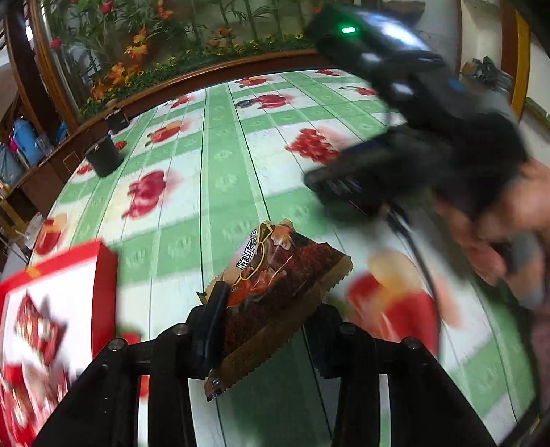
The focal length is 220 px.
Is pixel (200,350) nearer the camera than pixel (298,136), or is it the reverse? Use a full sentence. In this photo, of pixel (200,350) and pixel (298,136), the one closer to the camera is pixel (200,350).
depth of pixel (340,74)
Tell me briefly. The camera is separated from pixel (340,74) by 50.2 cm.
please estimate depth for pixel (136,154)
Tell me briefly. The scene depth at pixel (136,154) is 32.2 cm.
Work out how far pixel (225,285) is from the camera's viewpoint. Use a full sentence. The estimated depth of pixel (225,285) from the camera is 10.6 cm.
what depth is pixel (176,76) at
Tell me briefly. The distance from the camera to pixel (176,76) is 95.0 cm.
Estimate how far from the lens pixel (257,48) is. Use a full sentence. From where the picture was taken, pixel (257,48) is about 97.3 cm away.
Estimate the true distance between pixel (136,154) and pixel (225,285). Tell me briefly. From pixel (136,154) to pixel (225,285) it is 34.2 cm.
